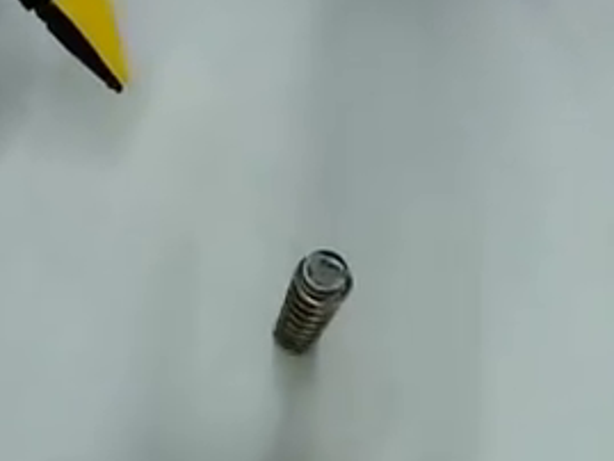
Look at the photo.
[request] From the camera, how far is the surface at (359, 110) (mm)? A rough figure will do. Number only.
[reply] 230
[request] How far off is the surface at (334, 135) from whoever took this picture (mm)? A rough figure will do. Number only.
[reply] 220
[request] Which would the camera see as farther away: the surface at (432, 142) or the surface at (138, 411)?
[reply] surface at (432, 142)
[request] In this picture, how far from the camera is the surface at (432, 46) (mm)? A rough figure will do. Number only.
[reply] 268
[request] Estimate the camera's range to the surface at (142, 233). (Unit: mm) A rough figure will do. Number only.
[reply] 182
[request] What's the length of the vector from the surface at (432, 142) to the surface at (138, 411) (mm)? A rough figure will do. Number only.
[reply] 178
